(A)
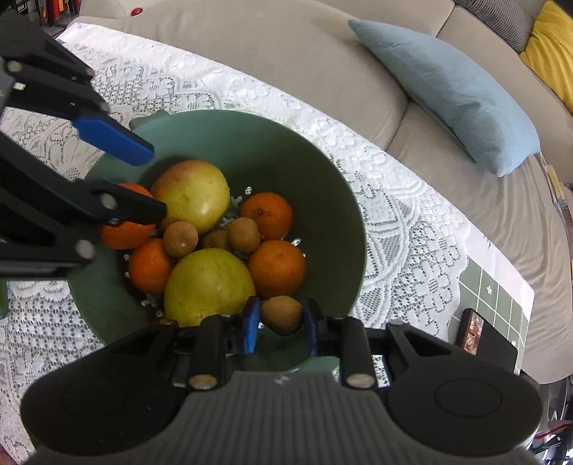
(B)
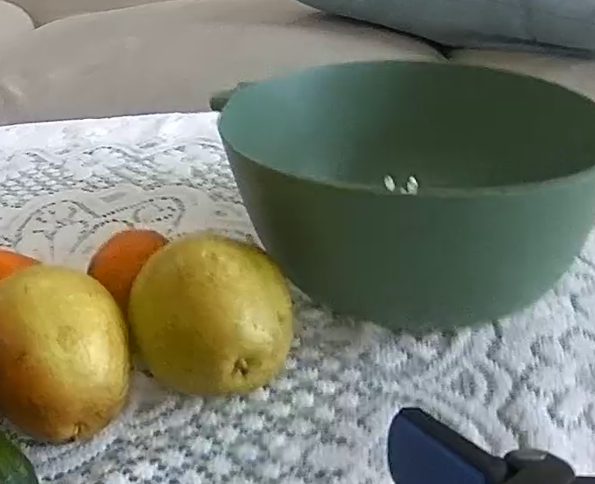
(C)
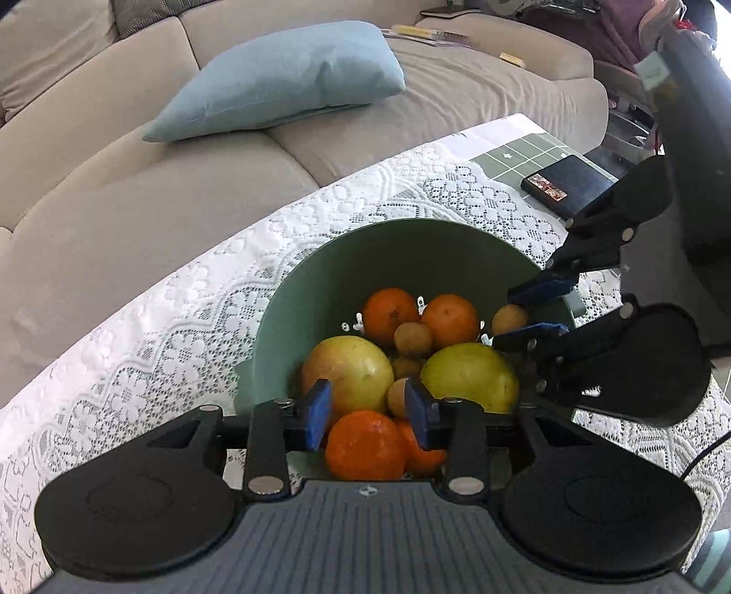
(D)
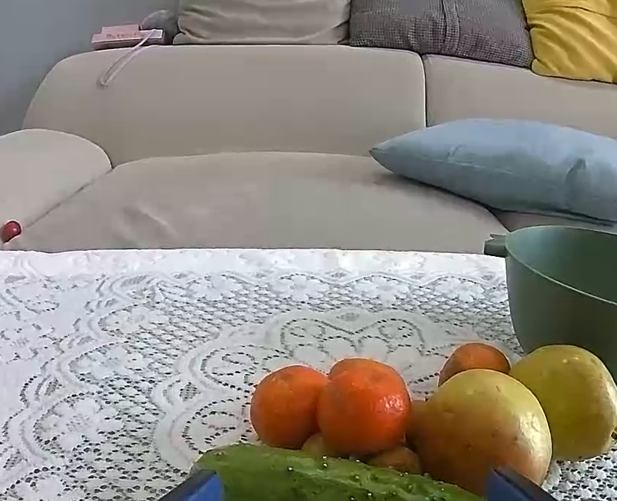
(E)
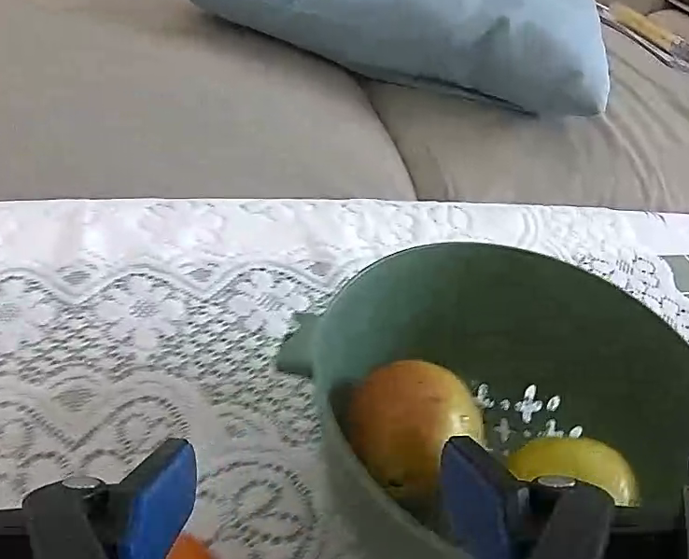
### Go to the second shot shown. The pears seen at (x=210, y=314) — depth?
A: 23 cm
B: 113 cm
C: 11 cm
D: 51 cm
A

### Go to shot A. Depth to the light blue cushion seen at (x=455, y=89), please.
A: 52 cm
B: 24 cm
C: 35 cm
C

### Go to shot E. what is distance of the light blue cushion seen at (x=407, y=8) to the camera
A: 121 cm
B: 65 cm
B

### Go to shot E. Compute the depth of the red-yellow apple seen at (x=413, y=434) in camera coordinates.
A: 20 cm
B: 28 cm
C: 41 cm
B

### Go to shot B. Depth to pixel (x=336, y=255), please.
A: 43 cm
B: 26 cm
B

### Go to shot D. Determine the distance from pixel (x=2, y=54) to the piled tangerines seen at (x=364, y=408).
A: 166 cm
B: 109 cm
A

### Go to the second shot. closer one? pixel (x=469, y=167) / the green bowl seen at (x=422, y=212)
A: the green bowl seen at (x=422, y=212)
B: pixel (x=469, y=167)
A

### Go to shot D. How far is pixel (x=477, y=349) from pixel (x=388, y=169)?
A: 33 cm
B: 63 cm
B

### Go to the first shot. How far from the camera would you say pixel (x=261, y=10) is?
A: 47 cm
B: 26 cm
A

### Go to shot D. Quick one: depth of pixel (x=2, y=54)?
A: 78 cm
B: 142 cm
B

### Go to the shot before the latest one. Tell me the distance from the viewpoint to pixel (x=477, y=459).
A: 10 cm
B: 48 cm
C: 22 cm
C

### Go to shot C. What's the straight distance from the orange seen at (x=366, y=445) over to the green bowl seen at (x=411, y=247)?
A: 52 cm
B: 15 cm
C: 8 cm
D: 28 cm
B

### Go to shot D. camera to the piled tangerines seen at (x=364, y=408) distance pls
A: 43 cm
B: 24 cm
B

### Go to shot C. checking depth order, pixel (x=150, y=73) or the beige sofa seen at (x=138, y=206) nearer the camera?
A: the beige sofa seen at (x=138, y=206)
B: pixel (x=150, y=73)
A

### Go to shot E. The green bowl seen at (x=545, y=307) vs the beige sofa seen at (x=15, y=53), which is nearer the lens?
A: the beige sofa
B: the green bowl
B

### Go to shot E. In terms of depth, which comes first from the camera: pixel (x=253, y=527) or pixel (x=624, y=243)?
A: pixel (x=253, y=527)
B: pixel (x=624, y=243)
A

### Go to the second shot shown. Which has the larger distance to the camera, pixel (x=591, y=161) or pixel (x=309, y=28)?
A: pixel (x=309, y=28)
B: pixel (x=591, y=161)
A

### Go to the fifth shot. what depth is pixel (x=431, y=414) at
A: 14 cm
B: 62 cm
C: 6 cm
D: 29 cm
D

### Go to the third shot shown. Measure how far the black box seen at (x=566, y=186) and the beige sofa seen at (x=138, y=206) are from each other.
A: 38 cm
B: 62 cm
B

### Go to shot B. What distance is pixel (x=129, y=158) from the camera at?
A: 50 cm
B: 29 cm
A

